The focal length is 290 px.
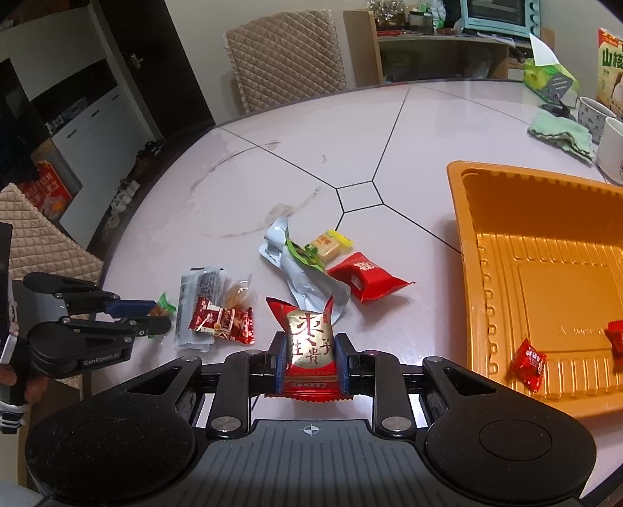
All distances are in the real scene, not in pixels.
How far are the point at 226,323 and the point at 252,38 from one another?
3.706 ft

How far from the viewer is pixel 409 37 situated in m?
0.740

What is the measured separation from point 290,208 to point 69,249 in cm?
80.8

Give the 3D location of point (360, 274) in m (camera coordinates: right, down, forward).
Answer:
(0.037, 0.004, 0.218)

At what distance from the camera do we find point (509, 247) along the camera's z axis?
0.771ft

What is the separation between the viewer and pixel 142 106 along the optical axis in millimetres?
2323

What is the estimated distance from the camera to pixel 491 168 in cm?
21.1

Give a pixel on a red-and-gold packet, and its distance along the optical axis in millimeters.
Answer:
(310, 343), 135 millimeters

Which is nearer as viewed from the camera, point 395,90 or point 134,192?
point 395,90

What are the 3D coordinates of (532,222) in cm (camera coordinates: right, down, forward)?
(21.8, -4.7, 22.5)

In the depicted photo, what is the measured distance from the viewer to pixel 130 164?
2.255 m

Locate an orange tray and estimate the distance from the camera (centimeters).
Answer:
(463, 234), 17.8 centimeters

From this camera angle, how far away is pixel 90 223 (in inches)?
67.64

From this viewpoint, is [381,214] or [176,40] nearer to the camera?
[381,214]

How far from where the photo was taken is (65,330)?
15.2cm

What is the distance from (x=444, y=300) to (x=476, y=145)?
0.890 ft

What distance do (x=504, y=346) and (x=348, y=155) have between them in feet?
1.012

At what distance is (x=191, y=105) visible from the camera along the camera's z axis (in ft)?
7.977

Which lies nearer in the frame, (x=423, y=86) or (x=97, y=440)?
(x=97, y=440)
